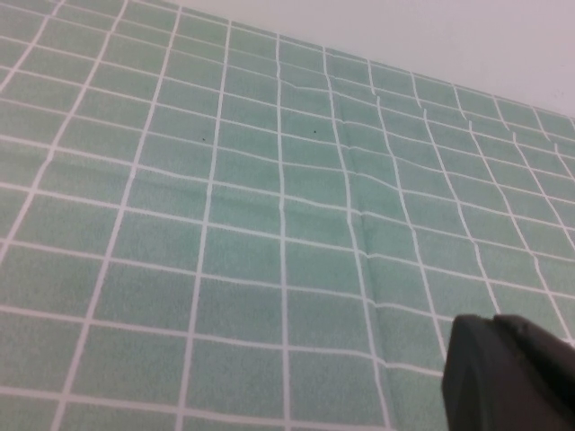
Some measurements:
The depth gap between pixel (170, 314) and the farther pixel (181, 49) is 22 centimeters.
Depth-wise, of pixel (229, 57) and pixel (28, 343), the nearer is pixel (28, 343).
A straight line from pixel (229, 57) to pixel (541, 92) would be 37 centimeters long.
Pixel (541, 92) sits 64 centimeters from the camera.
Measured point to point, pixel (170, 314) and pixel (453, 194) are 28 centimeters apart.
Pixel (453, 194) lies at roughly 48 centimeters from the camera.
